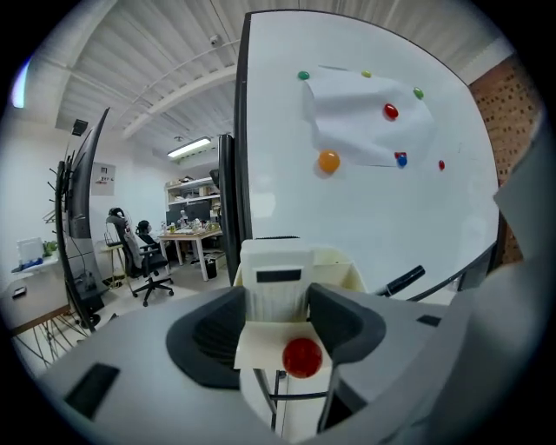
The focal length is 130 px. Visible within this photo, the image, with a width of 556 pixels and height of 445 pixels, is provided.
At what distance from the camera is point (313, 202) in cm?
19.5

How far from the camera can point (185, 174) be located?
127.70 inches

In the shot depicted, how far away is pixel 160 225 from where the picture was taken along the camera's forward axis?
2539mm

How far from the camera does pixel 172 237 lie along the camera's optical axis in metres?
1.853

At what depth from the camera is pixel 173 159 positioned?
2.956 m

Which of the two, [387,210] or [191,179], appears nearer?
[387,210]

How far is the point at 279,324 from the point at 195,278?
8.030ft

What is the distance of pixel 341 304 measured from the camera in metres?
0.068

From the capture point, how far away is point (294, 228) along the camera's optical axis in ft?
0.650

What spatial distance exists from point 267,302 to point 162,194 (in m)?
3.951

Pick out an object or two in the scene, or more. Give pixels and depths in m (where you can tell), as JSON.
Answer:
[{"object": "white eraser", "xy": [278, 261], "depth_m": 0.099}, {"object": "black marker", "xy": [402, 279]}, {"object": "red magnet", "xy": [302, 356]}]

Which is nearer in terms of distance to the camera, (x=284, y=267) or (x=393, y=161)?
(x=284, y=267)

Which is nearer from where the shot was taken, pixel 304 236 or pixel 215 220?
pixel 304 236

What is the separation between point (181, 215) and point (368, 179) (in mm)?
3331

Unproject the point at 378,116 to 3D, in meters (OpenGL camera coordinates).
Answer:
(0.194, 0.199, -0.176)

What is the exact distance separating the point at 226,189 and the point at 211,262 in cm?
230.1

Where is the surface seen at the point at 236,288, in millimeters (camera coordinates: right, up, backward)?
(-34, -57, -97)

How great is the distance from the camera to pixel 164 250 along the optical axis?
6.210 feet
